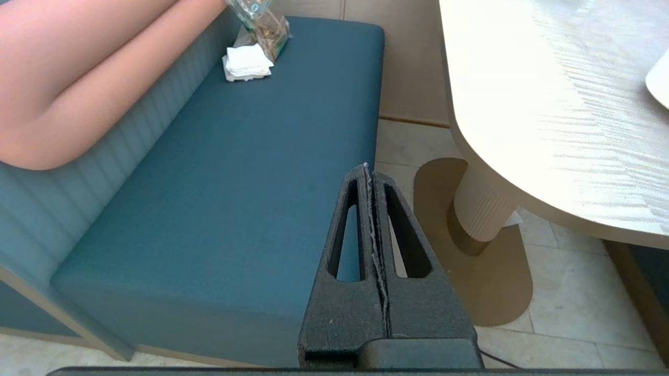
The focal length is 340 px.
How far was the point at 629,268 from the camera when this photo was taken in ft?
3.931

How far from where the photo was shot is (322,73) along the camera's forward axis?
1.116 meters

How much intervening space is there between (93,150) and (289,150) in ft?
1.345

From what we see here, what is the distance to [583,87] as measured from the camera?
1.692 feet

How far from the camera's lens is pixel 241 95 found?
1004 mm

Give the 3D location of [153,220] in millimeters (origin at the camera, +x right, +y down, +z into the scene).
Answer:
(-372, 56, 688)

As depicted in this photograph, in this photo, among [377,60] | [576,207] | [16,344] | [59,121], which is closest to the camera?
[576,207]

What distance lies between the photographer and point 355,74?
3.682ft

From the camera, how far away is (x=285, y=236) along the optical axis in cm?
67.2

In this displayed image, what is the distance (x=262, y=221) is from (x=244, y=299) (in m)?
0.167

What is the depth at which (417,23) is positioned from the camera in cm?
147.5

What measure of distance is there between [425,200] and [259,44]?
0.859 m

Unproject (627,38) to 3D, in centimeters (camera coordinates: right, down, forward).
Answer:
(56.7, -30.1, 66.1)

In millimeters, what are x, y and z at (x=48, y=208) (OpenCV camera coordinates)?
(-518, 28, 607)

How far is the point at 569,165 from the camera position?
0.387m

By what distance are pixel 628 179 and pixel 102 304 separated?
0.863 m

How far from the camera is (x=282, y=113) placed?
0.953 m

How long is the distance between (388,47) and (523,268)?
1100 millimetres

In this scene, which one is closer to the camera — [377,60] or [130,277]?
[130,277]

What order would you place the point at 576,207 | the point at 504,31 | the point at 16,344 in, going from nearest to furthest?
the point at 576,207, the point at 504,31, the point at 16,344

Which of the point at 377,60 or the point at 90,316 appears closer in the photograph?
the point at 90,316

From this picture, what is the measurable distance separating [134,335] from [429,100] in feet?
5.107

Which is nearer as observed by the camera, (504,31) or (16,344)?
(504,31)
